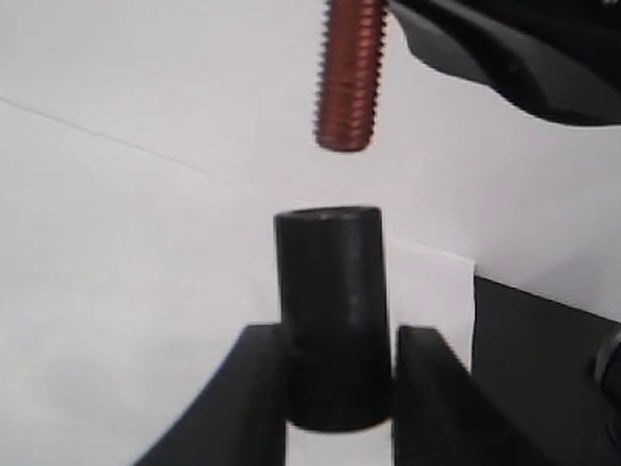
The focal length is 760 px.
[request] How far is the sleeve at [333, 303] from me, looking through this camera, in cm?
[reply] 11.5
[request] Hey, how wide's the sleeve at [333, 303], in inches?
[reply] 0.7
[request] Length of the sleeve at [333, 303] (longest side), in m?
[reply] 0.033
